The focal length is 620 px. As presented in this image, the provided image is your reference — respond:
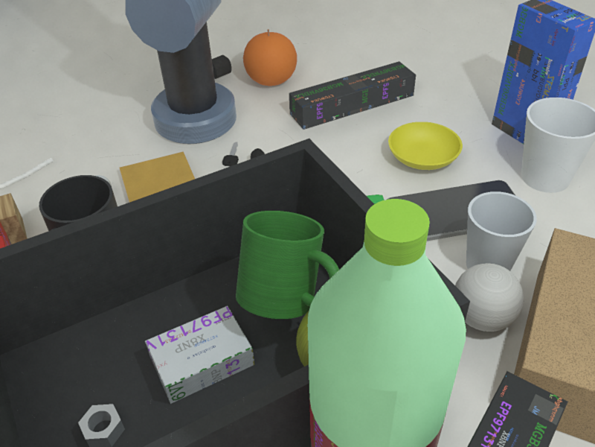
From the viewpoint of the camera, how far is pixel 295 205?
2.295 ft

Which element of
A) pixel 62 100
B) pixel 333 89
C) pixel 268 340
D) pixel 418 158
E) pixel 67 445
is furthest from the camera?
pixel 62 100

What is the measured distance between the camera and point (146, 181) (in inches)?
31.38

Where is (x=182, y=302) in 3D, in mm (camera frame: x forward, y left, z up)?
(658, 122, -83)

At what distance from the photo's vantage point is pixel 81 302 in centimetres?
62.8

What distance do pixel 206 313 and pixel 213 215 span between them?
10.2cm

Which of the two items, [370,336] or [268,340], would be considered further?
[268,340]

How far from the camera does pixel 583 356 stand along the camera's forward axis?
51.5 cm

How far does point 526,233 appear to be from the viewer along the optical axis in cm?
61.3

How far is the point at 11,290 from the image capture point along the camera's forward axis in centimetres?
57.5

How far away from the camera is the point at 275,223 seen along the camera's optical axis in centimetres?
59.4

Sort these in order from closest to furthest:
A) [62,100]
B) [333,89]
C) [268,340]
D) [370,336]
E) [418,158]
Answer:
[370,336] → [268,340] → [418,158] → [333,89] → [62,100]

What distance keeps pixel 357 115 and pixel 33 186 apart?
17.95 inches

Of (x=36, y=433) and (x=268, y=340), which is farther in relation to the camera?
(x=268, y=340)

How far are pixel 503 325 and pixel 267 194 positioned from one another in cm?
27.4

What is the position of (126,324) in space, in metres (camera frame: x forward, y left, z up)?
(0.639, 0.177, -0.104)

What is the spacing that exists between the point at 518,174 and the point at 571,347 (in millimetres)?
328

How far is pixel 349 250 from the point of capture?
2.116 feet

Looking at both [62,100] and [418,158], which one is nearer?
[418,158]

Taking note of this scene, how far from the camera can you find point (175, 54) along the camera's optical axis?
0.80 m

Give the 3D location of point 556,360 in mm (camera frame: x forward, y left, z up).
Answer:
(513, -215, -113)

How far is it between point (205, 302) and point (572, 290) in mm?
361

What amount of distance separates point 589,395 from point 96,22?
1.03 metres
